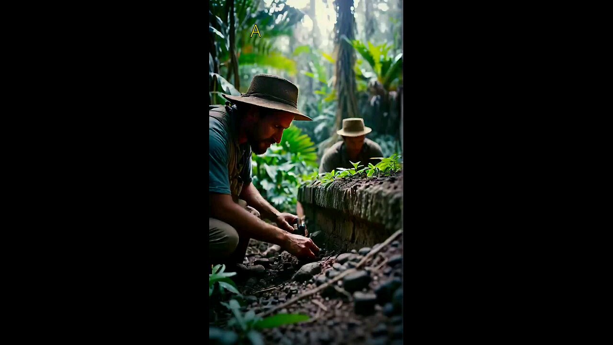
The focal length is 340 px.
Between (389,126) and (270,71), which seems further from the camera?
(270,71)

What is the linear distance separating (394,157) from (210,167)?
36.4 inches

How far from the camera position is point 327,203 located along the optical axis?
7.19 feet

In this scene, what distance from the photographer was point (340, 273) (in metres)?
1.33

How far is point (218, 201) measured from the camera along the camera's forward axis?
1.61 meters

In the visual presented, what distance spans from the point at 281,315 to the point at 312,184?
1.54 m

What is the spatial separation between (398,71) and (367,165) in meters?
1.67

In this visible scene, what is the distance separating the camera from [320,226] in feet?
8.20

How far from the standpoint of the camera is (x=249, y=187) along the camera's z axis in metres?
2.35

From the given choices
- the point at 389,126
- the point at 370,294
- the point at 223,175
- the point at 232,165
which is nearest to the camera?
the point at 370,294

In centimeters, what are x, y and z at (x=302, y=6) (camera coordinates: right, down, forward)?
(-2, -82, 167)

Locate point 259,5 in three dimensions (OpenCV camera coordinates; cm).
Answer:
(-25, -91, 183)

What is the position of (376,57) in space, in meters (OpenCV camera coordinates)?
(0.69, -1.13, 3.30)

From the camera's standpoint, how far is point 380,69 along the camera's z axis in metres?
3.85

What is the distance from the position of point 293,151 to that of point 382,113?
146 cm

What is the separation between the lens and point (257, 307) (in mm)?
1384

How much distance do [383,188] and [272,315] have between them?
0.66 m

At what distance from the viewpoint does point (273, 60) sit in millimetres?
3785

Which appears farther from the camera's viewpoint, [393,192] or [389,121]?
[389,121]

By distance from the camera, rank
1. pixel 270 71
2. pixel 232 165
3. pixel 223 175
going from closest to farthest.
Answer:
pixel 223 175 → pixel 232 165 → pixel 270 71

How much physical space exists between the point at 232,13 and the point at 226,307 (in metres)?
1.54

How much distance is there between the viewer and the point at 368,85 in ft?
12.8

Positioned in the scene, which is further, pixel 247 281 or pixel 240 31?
pixel 240 31
